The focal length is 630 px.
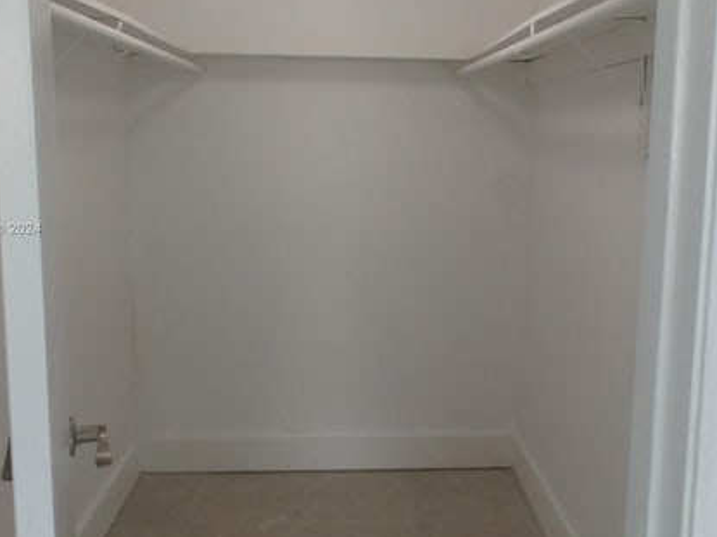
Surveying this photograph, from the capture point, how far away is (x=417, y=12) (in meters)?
2.75

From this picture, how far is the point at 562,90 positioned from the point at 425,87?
0.65 metres

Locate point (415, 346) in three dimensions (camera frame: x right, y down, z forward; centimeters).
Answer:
(28, 37, 307)

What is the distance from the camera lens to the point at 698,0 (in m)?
0.63

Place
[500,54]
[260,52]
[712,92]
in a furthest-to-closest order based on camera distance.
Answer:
[260,52] → [500,54] → [712,92]

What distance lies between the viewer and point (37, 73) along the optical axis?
0.67 m

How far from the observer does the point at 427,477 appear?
3.07 metres

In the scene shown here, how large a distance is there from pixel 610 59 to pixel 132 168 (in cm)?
205

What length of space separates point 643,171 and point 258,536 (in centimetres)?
200

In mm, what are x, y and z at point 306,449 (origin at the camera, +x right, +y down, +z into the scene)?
(-247, 867, 3114)

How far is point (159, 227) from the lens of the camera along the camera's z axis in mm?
2926

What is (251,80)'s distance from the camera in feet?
9.22

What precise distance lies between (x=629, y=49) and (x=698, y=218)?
1370 mm

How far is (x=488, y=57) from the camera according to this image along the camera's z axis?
7.15 feet

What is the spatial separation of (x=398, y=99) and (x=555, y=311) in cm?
116

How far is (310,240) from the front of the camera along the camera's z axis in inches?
117

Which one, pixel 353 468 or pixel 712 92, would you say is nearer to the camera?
pixel 712 92

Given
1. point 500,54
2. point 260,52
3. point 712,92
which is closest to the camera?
point 712,92

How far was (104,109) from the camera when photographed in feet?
8.32

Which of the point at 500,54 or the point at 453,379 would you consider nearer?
the point at 500,54

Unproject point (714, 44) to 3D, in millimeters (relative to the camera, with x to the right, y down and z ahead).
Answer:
(358, -226, 615)

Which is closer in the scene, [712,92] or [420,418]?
[712,92]

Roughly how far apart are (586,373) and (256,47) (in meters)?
1.90
